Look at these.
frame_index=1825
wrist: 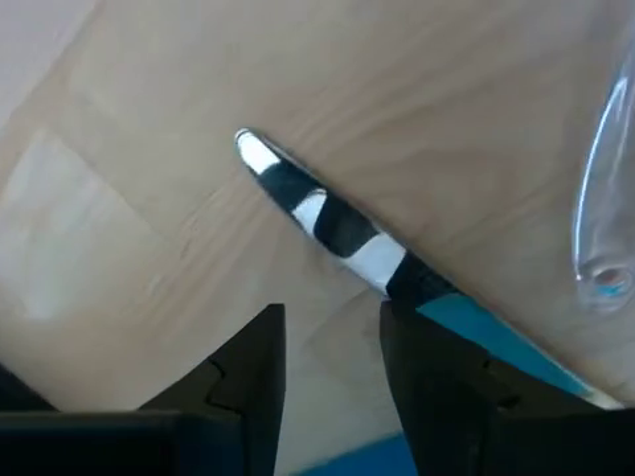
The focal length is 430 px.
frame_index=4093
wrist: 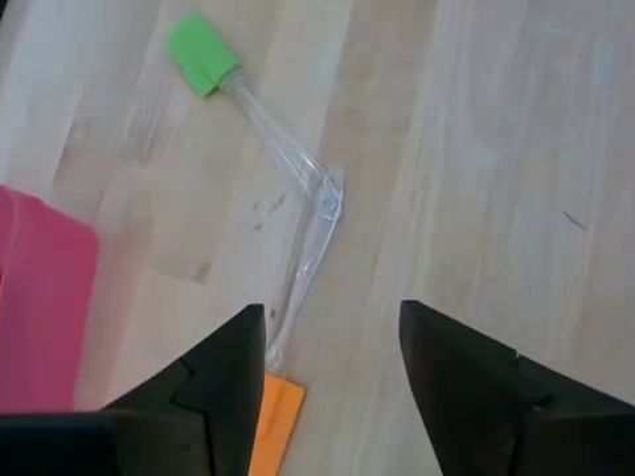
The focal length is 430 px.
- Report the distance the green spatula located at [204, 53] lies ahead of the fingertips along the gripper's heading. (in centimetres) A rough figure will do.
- About 21 centimetres.
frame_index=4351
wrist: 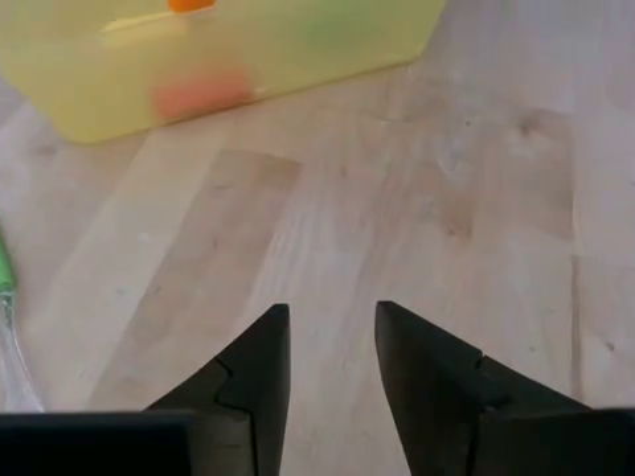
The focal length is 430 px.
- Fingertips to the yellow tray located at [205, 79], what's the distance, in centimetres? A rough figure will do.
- About 19 centimetres.
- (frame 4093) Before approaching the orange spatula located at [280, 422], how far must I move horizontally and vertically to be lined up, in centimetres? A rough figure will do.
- Left 2 centimetres / down 11 centimetres.
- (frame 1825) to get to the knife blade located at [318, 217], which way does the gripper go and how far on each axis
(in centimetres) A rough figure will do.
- Left 0 centimetres / up 2 centimetres / forward 1 centimetre.
